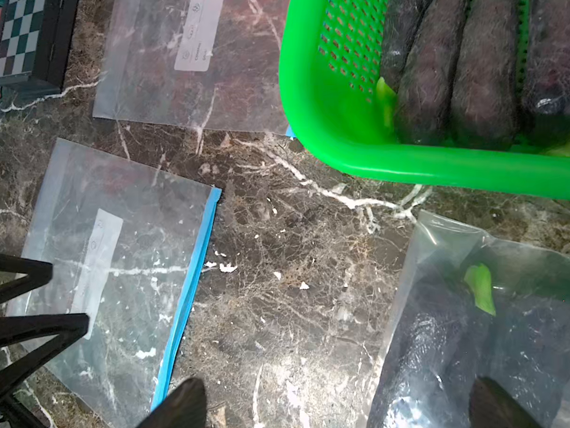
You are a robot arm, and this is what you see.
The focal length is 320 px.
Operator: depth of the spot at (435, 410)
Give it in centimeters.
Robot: 17.5 cm.
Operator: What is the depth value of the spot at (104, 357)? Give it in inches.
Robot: 15.7 in.
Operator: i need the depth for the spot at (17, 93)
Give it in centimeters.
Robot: 59.3 cm.
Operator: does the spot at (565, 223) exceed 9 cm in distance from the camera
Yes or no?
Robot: Yes.
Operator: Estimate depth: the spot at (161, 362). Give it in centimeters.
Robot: 34.9 cm.
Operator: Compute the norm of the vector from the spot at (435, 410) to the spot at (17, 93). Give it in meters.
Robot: 0.725 m.
